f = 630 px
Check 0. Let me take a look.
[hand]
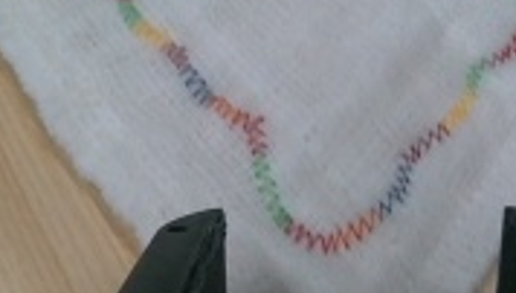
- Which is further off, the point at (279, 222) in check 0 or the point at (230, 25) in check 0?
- The point at (230, 25) in check 0 is further away.
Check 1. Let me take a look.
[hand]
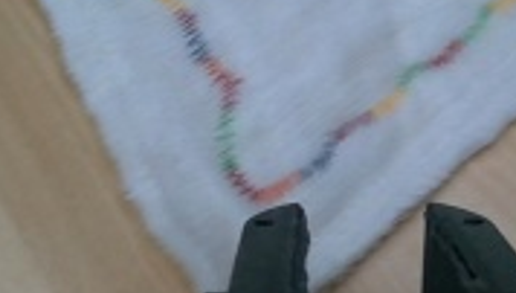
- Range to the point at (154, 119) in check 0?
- About 5.7 in.
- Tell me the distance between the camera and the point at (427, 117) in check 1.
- Somewhere near 6.1 in.
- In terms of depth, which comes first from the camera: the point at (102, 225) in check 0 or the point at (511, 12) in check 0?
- the point at (102, 225) in check 0
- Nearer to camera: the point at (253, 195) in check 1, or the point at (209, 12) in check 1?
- I'd say the point at (253, 195) in check 1.
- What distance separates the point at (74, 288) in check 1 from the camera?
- The camera is 5.3 in from the point at (74, 288) in check 1.
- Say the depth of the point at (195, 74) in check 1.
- Its depth is about 6.5 in.
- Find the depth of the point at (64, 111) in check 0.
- The point at (64, 111) in check 0 sits about 5.8 in away.
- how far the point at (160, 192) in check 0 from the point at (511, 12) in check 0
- Around 3.8 in, point to point.
